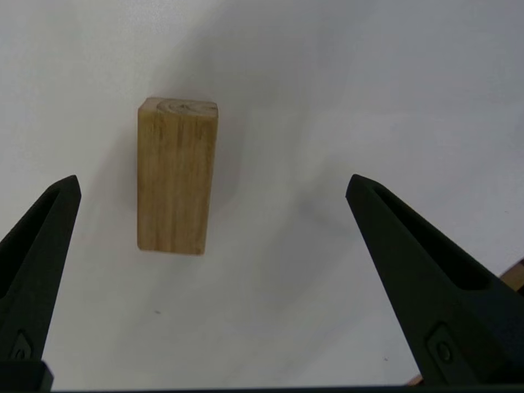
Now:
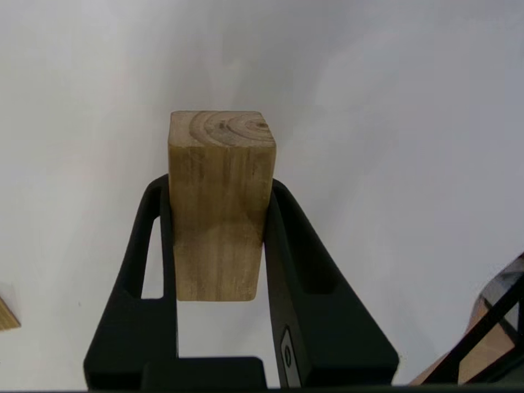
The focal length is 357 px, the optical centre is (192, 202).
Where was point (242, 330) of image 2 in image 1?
[209, 294]
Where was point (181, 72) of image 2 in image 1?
out of view
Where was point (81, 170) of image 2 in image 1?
[59, 33]
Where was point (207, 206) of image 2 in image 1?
moved
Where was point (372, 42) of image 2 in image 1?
out of view
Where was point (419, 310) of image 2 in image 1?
hidden
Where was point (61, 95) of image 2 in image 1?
out of view
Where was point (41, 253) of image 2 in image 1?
out of view
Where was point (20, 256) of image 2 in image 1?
out of view
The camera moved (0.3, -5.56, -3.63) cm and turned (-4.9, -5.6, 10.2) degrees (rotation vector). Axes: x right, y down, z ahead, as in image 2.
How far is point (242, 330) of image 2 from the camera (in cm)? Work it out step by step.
Match in image 1: (209, 294)
Lens distortion: small
With the camera's turn undone = (209, 294) rotated by (4.9, 5.6, -10.2) degrees = (257, 256)
Disparity in y = 256 - 330 = -74 px
Pixels from centre = 256 - 202 = 54 px
Depth = (focal length · move down - pixels from centre · move ahead) / disparity = (357 · (-5.56) - 54 · (-3.63)) / (-74) = (-1984.92 - (-196.02)) / (-74) = -1788.9 / (-74) = 24.2 cm
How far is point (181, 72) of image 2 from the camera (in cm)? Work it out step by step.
Match in image 1: out of view, so can't triangulate
Depth by eye ≈ 15.5 cm
